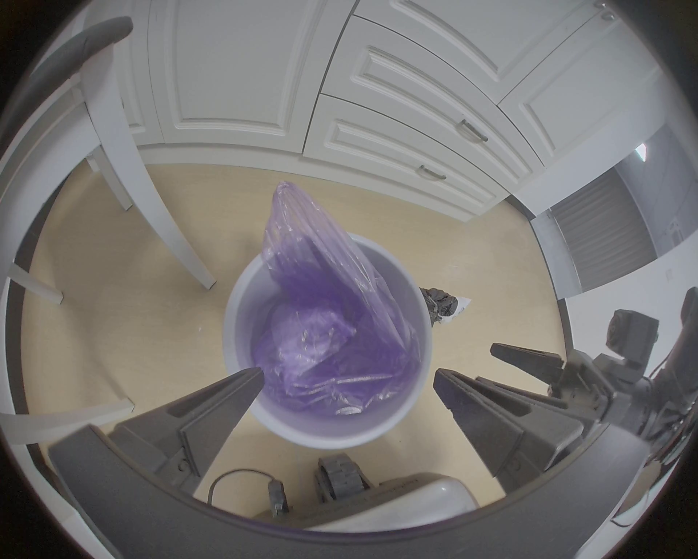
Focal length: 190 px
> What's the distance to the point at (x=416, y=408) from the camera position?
42.6 cm
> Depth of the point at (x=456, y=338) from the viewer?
55.6 cm
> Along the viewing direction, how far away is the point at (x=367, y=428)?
15.7 cm
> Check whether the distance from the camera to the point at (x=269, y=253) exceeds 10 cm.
yep
